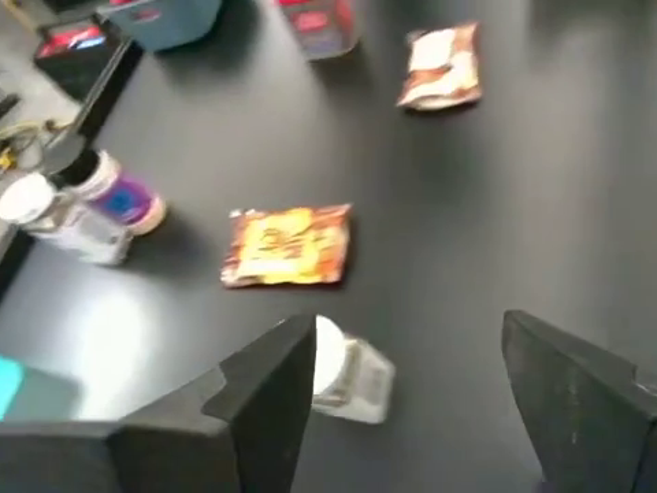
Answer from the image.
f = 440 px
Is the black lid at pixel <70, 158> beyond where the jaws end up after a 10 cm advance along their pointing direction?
yes
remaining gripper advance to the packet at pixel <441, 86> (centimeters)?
35.4 cm
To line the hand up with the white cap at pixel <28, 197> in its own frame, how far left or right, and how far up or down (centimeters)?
31.4 cm left, 3.3 cm down
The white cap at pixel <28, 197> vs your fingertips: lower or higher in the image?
higher
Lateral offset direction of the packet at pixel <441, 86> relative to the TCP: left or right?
right
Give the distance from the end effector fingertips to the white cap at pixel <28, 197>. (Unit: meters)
0.424 m
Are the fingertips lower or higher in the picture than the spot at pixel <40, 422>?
higher
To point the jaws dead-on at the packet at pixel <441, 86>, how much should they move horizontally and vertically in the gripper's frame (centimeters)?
5.6 cm right, 5.8 cm up
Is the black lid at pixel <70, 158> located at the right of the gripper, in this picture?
no
